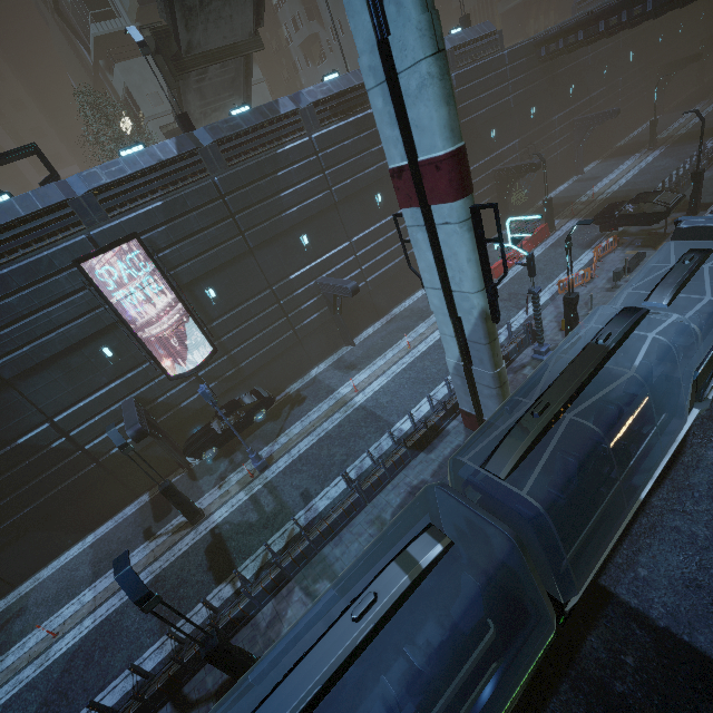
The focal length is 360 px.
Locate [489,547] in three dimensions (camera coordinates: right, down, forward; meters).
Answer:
(2.76, 3.96, 7.39)

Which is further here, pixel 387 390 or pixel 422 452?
pixel 387 390

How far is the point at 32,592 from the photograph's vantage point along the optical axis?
16250mm

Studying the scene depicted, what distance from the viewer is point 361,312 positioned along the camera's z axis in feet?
80.5

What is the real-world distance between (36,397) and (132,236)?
26.8ft

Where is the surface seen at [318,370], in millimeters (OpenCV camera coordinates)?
(-2471, 895, 22922)

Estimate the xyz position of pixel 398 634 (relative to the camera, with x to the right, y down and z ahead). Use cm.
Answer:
(83, 553, 709)

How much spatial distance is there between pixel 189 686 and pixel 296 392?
532 inches

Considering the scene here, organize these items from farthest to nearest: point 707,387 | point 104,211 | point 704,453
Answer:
point 104,211
point 704,453
point 707,387

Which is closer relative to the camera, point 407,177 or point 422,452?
point 407,177

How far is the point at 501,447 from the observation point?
7.32 metres

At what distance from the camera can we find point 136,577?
7762mm

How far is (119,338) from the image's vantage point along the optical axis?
55.2 feet

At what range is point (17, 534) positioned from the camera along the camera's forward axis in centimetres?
1622

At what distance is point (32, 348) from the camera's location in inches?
589

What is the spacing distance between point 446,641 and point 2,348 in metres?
18.7

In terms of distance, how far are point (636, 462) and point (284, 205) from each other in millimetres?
18840

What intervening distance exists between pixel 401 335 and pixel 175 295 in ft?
42.3

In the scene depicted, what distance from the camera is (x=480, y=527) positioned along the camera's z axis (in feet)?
23.3

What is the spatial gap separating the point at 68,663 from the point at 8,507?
735 cm

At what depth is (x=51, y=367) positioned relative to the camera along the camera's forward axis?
51.3ft

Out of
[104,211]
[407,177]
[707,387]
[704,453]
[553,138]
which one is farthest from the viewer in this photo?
[553,138]

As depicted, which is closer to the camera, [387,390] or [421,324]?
[387,390]
